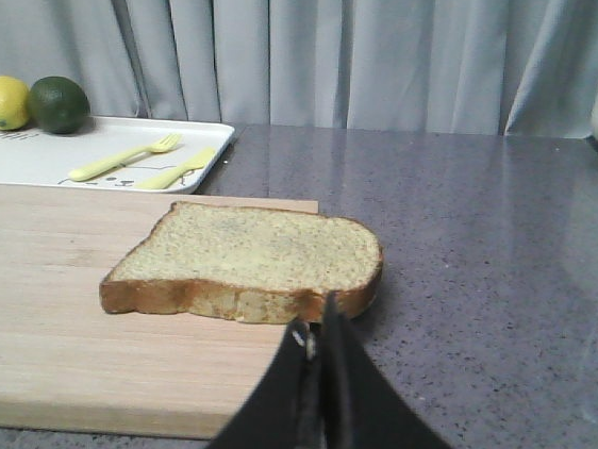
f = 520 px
Which is at a greater distance from the camera, the point at 149,66 or the point at 337,436?
A) the point at 337,436 B) the point at 149,66
B)
Report the point-to-point distance between the point at 149,66 and the point at 419,76.
A) 14.9 inches B) 24.4 inches
A)
Between the point at 29,321 and the point at 27,72, which is at greater depth?
A) the point at 29,321 B) the point at 27,72
B)
Of the point at 419,76 and the point at 293,437, which has the smaller depth?
A) the point at 419,76 B) the point at 293,437
B)
How far does the point at 287,292 lie from the point of view of this shot?
A) 10.3 inches B) 15.4 inches
A)
